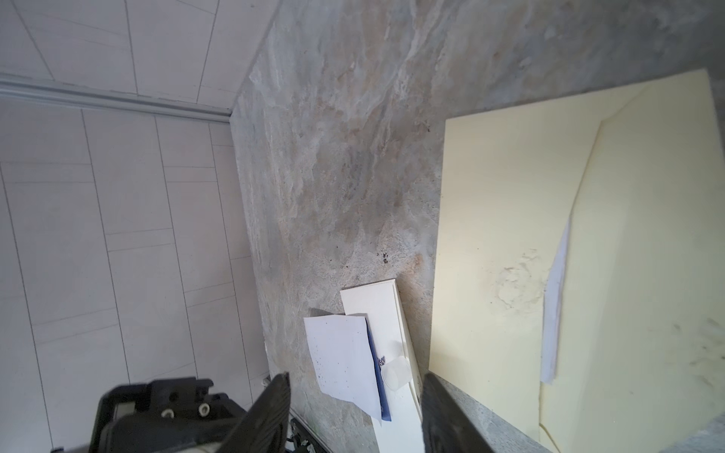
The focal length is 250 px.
Prompt: how much to nudge the hand left or right for the small translucent cap at 395,375
Response: 54 mm to the right

Prompt: How far ahead of the fingertips, in the direction they point, is the letter at 554,313?
Response: 67 mm

Prompt: Say whether the white envelope at 373,302 is less than 500 mm from the pincer tips.
Response: yes

Prompt: How far in front of the end effector tip, along its axis, is the pale lilac sheet at 341,353?
Response: 211 mm

Prompt: Tell me the distance between the camera and the small translucent cap at 395,375.
Response: 280 mm

Prompt: left/right distance from the fingertips to the letter at 554,313
Response: 137 mm to the right

Prompt: How far must the arm move sideways so the gripper is aligned with the pale lilac sheet at 341,353?
Response: 9 mm to the left

